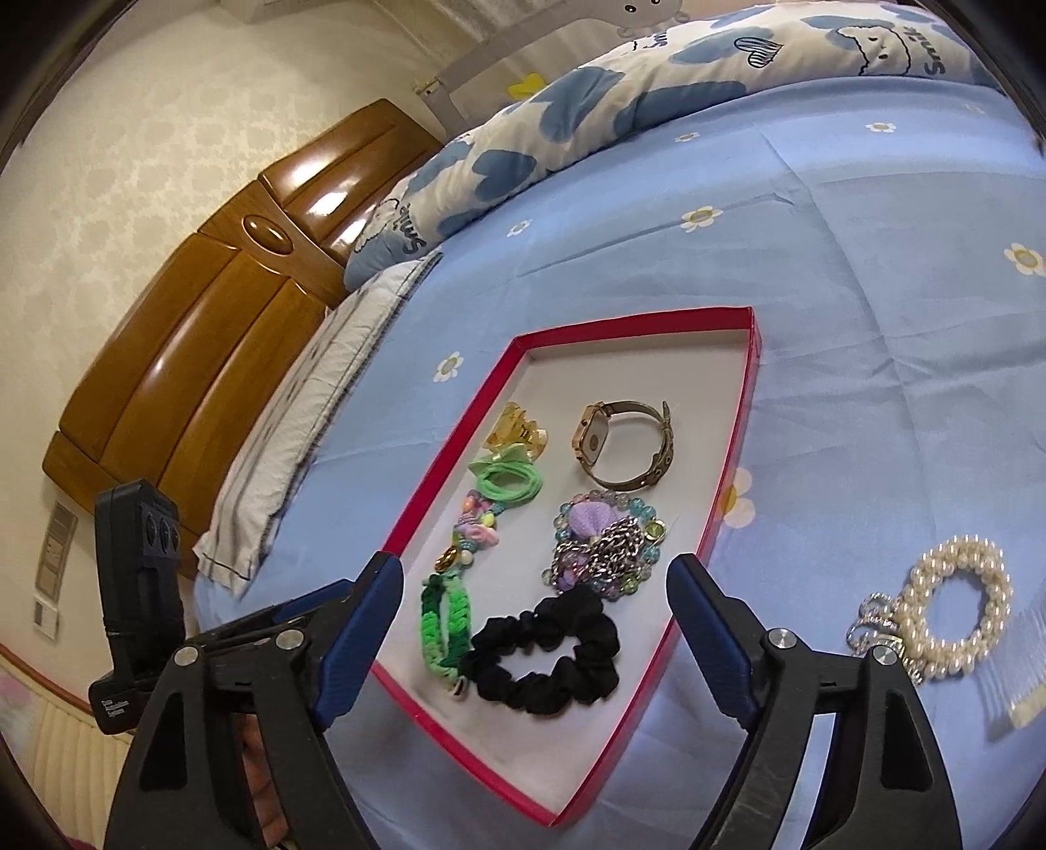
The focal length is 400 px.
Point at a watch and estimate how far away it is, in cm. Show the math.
Location: (590, 438)
Endpoints: (572, 446), (673, 446)
Size in the image = 673 - 572 = 101 px
Physical size ≈ 5.8 cm
Distance = focal length * physical size / size in the image = 400 * 5.8 / 101 = 23.0 cm
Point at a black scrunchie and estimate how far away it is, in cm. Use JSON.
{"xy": [586, 677], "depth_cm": 15.2}
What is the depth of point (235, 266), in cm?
78.4
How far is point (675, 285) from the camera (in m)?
0.30
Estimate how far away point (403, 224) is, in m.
0.81
